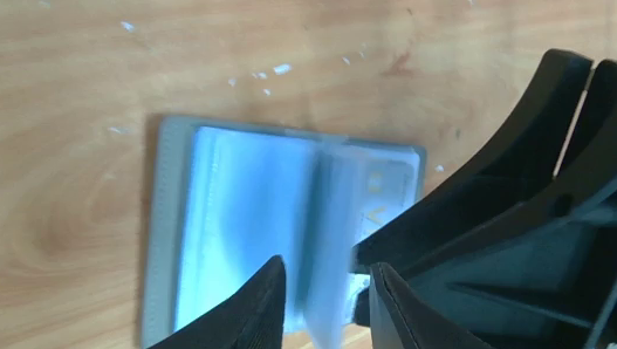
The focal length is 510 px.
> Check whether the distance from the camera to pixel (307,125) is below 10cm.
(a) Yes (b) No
b
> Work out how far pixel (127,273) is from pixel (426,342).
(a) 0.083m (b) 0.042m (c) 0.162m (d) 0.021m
c
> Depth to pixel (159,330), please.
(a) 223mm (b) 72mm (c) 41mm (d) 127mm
a
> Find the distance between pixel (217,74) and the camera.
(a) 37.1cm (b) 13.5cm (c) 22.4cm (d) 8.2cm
c
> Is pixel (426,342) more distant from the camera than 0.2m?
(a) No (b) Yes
a
